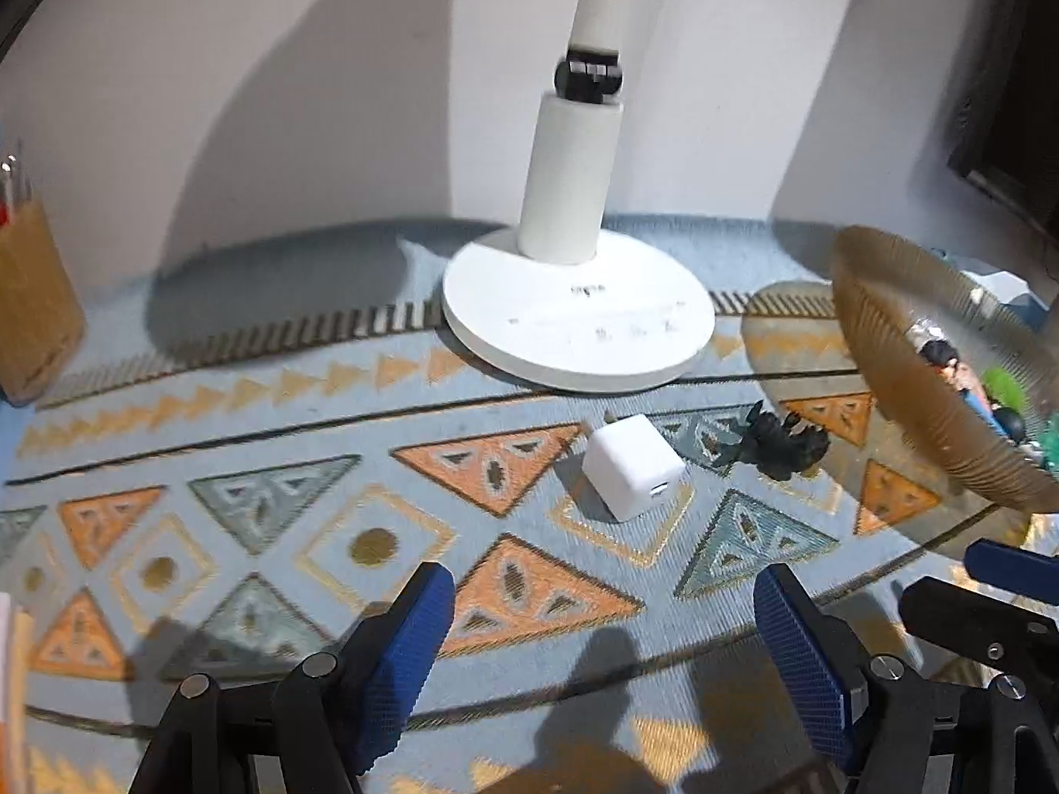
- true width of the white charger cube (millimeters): 33
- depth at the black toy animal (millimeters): 205
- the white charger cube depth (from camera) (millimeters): 171
